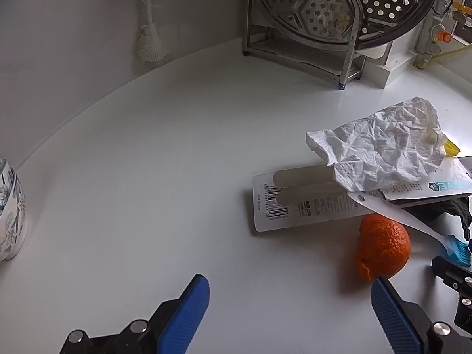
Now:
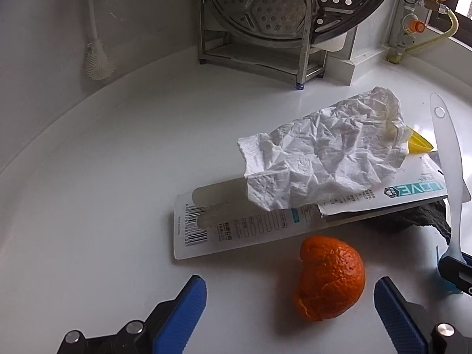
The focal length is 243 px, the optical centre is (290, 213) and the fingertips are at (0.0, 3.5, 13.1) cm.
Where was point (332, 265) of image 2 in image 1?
[389, 235]
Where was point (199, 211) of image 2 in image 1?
[278, 191]
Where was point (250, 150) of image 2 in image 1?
[322, 144]
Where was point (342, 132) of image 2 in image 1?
[394, 134]
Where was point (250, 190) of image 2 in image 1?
[337, 173]
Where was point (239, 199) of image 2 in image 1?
[322, 181]
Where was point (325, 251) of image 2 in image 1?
[383, 225]
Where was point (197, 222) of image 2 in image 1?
[277, 199]
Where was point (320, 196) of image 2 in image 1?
[386, 182]
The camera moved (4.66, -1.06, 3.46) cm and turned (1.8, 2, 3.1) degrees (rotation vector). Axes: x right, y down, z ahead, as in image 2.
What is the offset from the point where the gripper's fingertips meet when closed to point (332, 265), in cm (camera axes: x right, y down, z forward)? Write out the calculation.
In image 1: (389, 235)
Lens distortion: too large to triangulate
Depth by eye ≈ 12.7 cm
Right of the camera = (x − centre x) × depth / focal length = (332 − 290) × 12.7 / 243 = 2.2 cm
Down from the camera = (y − centre y) × depth / focal length = (265 − 213) × 12.7 / 243 = 2.7 cm
Offset = (right, down, depth) − fingertips = (2.2, 2.7, 12.7) − (0.0, 3.5, 13.1) = (2.2, -0.8, -0.4) cm
Is that point where the fingertips would close? maybe
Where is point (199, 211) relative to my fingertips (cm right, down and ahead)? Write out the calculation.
In image 1: (278, 191)
Lens distortion: small
With the camera's turn undone = (278, 191) rotated by (-1.8, -2, -3.1) degrees = (269, 200)
Shift in x = 269 − 199 = 70 px
Pixels from centre = 269 − 290 = -21 px
Depth = (focal length × move right − pixels from centre × move ahead) / shift = (243 × 4.66 − (-21) × 3.46) / 70 = (1132.38 − (-72.66)) / 70 = 1205.04 / 70 = 17.2 cm
Right of the camera ≈ -6.7 cm
Down from the camera ≈ -0.1 cm
Offset = (right, down, depth) − fingertips = (-6.7, -0.1, 17.2) − (0.0, 3.5, 13.1) = (-6.7, -3.6, 4.1) cm
Is that point where the fingertips would close? no
